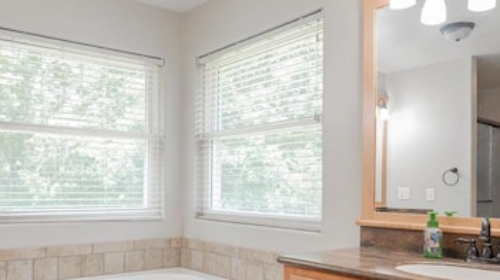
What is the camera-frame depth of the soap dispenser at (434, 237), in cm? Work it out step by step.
Edge pixels: (433, 210), (433, 258)
Actual size across the view ≈ 19.9 cm
Apparent size = 258 − 210 = 48 px
Focal length ≈ 500 px
Distance = focal length × actual size ÷ apparent size = 500 × 19.9 ÷ 48 = 207.3 cm
